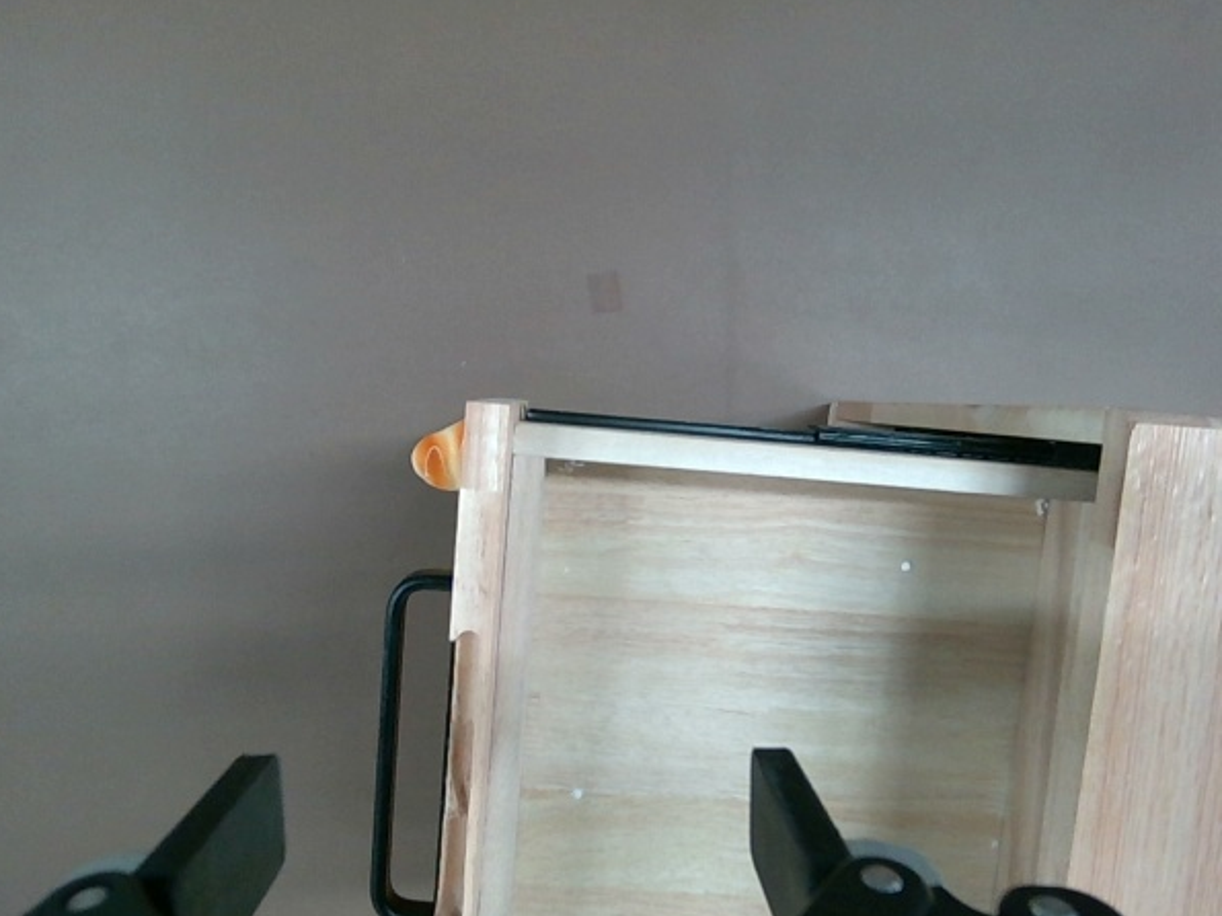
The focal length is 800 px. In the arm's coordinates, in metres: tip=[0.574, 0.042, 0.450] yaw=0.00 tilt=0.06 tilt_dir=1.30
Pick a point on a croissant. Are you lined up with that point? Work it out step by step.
Croissant: pixel (434, 459)
Going straight down, the gripper lands at: (531, 567)
Offset right in the image ≈ -0.077 m
Offset up in the image ≈ 0.019 m
Image right, in the arm's axes = (cos(yaw), sin(yaw)) = (cos(0.00), sin(0.00)) = (1.000, 0.000)
Image up, in the arm's axes = (-sin(yaw), cos(yaw)) = (0.000, 1.000)
Move = offset right × image right + offset up × image up = -0.077 × (1.000, 0.000) + 0.019 × (0.000, 1.000) = (-0.077, 0.019) m
Goal = tip + move = (0.574, 0.042) + (-0.077, 0.019) = (0.497, 0.061) m
Distance to move = √((-0.077)² + 0.019²) = 0.079 m
Lined up (within 0.02 m)? 0.079 ≥ 0.02, so no
